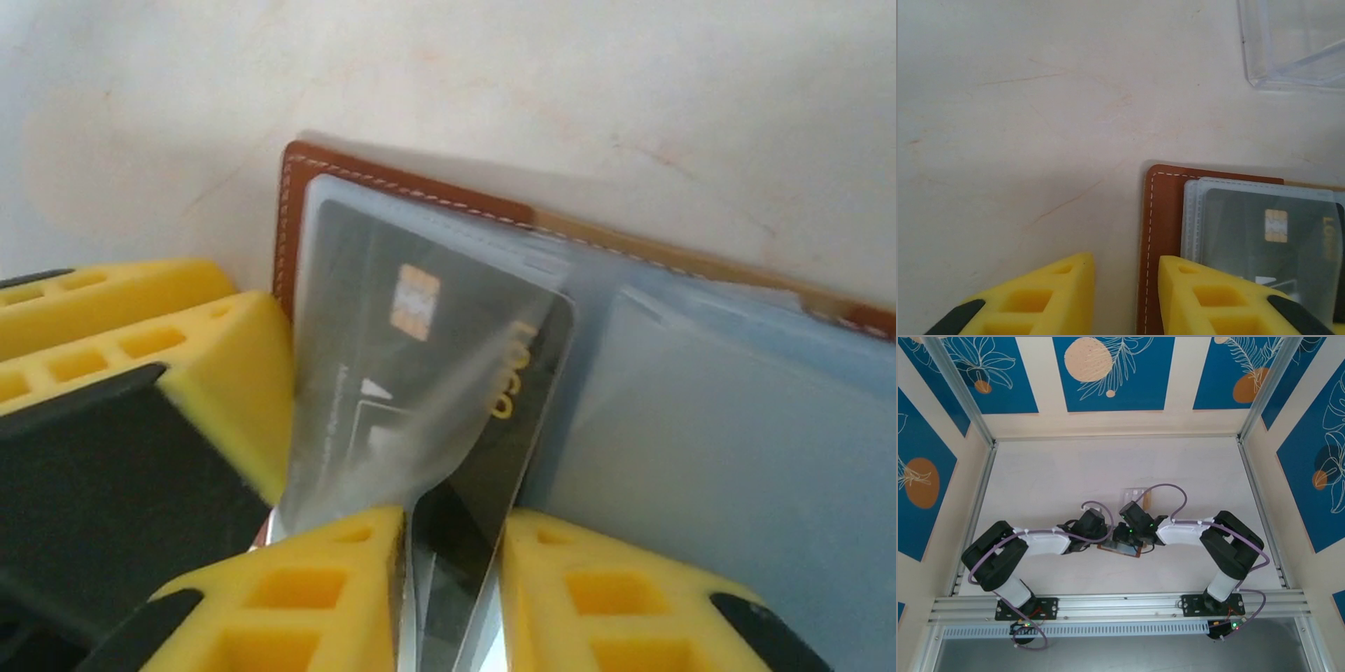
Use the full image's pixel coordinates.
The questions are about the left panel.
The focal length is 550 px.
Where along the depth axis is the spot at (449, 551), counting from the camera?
99 millimetres or so.
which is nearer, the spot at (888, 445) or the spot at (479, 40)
The spot at (888, 445) is in front.
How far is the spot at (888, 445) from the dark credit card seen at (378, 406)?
That's roughly 77 millimetres.
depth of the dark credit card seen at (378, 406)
Looks like 104 millimetres.
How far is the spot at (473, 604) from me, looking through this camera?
It's roughly 98 millimetres from the lens.
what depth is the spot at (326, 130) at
Roughly 110 millimetres from the viewpoint.
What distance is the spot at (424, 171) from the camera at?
The depth is 100 millimetres.
